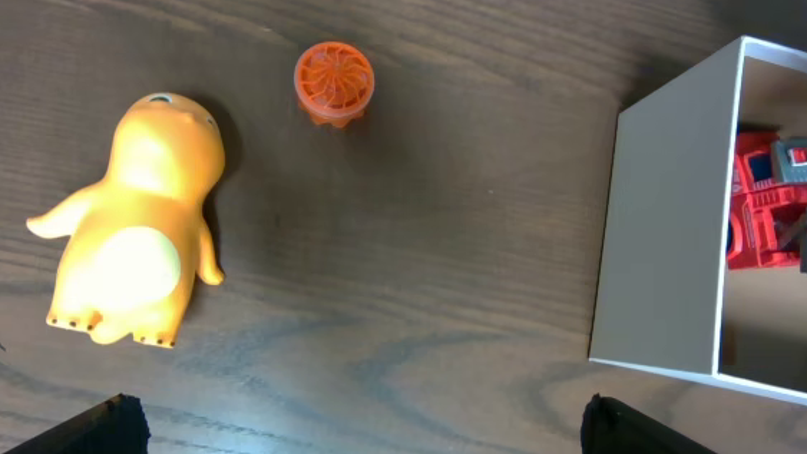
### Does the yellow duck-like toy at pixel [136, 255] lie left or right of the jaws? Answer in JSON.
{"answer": "left"}

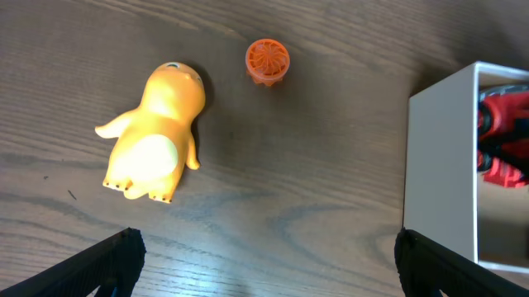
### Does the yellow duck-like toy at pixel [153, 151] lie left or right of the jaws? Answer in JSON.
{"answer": "left"}

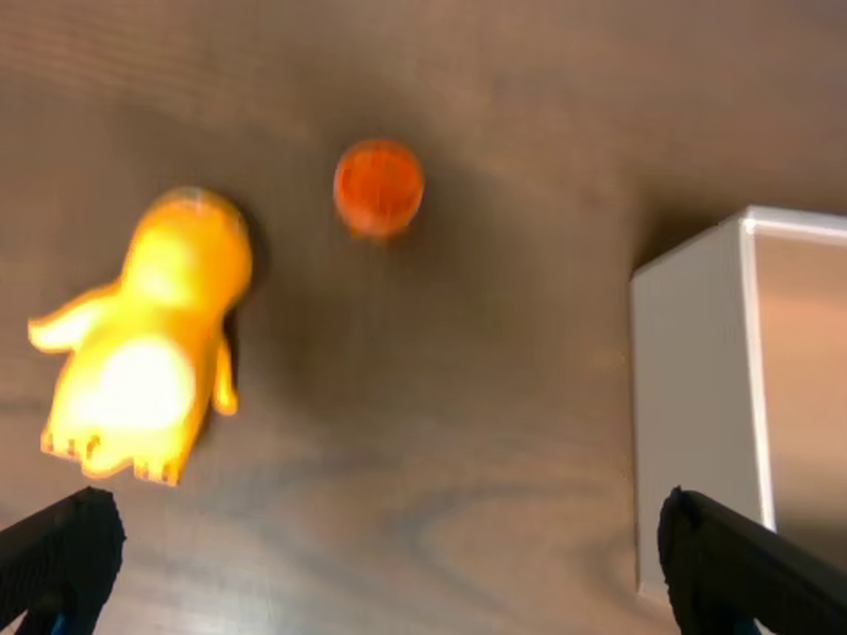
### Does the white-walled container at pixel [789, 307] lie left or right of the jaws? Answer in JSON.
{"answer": "right"}

